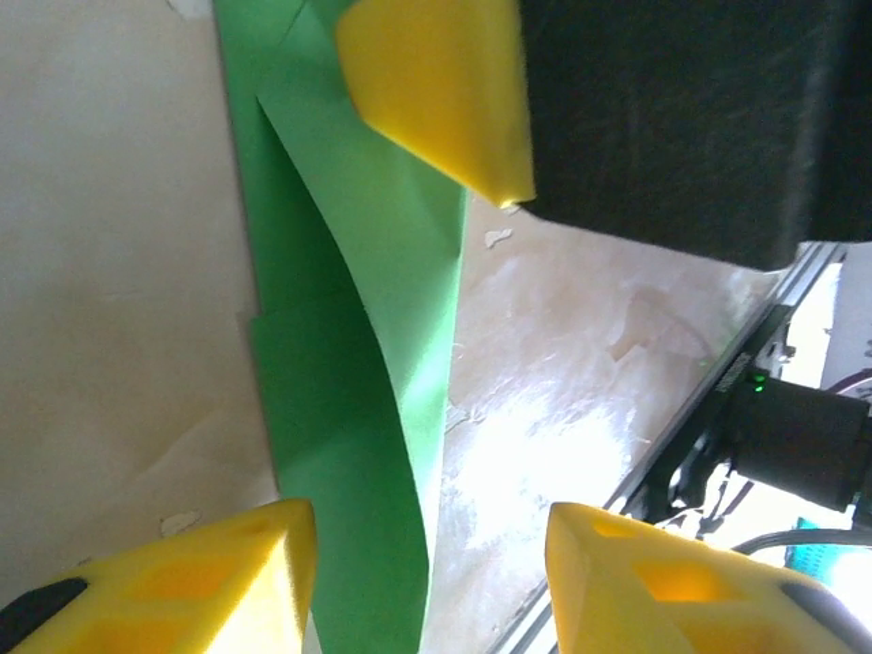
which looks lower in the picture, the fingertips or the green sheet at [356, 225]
the fingertips
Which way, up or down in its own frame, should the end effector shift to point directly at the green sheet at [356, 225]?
up
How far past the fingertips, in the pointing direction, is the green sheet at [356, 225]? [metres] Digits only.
0.027
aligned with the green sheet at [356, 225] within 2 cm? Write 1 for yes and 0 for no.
0
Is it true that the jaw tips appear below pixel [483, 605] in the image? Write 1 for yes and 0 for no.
0
